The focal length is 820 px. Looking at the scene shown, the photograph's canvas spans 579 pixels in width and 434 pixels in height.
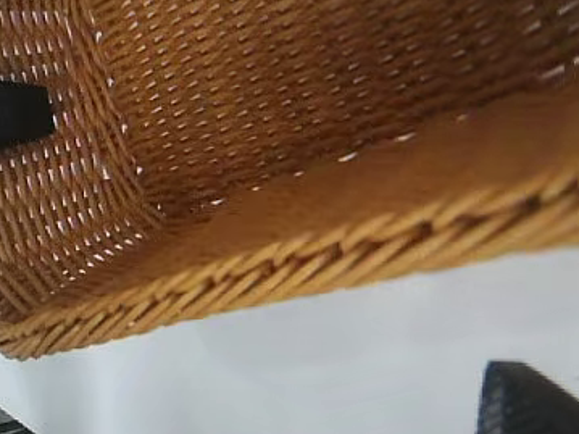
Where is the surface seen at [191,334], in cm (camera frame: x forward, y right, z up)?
(44.4, -5.3, -6.4)

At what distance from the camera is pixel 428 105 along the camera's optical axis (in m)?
0.306

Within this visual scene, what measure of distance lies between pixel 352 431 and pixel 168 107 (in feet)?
0.551

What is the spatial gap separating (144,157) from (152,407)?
16.7 cm

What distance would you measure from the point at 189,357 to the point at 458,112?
220mm

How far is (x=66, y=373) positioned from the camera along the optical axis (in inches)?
21.46

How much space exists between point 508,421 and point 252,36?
268 mm

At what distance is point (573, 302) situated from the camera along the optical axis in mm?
290

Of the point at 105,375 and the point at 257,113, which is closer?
the point at 257,113

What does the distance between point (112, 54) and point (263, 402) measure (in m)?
0.184

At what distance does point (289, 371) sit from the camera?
0.392 meters

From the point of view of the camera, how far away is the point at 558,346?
0.970 feet

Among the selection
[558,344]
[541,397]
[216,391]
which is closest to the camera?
[541,397]

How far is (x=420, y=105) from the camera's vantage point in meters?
0.308

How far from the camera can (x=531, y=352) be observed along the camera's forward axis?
30.4cm

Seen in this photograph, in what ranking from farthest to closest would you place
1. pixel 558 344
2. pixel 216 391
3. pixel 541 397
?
pixel 216 391
pixel 558 344
pixel 541 397

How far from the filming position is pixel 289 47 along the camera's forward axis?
0.343m

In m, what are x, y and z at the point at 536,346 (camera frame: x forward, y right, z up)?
(0.302, 0.086, -0.045)

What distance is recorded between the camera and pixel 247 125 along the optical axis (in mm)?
362

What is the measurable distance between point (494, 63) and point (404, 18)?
0.039 metres

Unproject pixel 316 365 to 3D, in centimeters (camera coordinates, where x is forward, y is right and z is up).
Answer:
(37.9, 1.2, -6.7)

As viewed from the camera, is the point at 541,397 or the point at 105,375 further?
the point at 105,375
